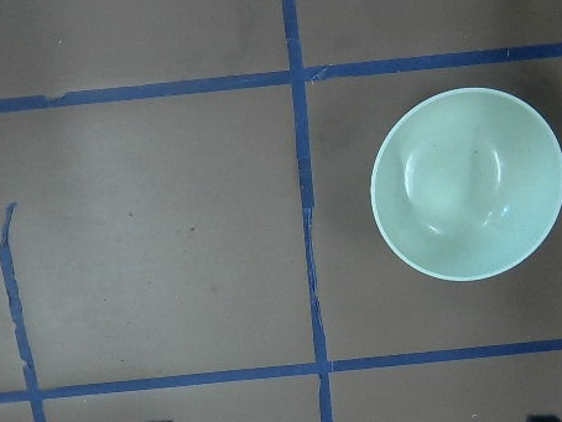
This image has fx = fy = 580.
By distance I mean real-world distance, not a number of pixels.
Q: What's the spatial distance between the point at (109, 313) and the point at (125, 397)?
A: My estimate is 7.7cm.
Q: How much further from the camera does the point at (125, 397) appear to be than the point at (264, 4)?
A: Depth difference is 6.7cm.
Q: Distance from camera to the point at (103, 303): does it exceed 22cm? (Y/N)
A: Y
Q: What's the range from the camera to the point at (256, 125)?
A: Around 44.7cm.
Q: distance from camera to the point at (109, 313)?
A: Somewhere near 48.1cm.
